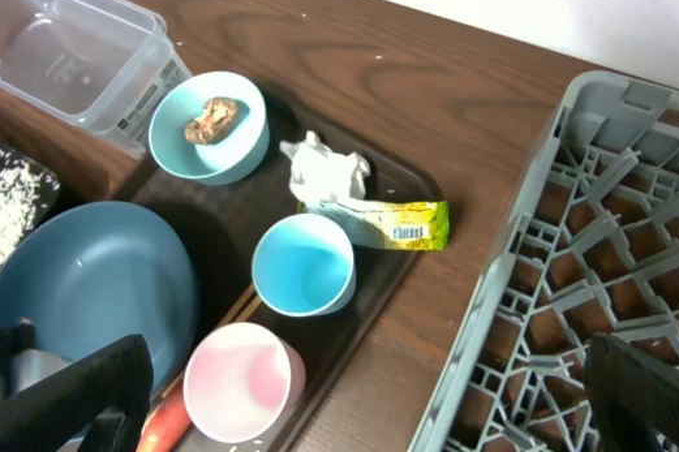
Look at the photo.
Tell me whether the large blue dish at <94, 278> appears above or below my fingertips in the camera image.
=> Above
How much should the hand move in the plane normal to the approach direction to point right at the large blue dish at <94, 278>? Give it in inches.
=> Left 10.9in / down 6.3in
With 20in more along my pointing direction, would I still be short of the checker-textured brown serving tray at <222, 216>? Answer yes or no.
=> No
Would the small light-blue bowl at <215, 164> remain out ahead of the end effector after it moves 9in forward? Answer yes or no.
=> Yes
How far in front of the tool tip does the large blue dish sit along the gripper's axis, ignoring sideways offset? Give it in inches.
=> About 11.1in
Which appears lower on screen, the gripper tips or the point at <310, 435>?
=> The point at <310, 435>
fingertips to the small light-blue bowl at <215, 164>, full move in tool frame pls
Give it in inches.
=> Left 6.5in / down 2.6in / forward 14.0in
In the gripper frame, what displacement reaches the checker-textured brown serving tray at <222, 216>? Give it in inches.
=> Left 6.0in / down 4.3in / forward 12.5in
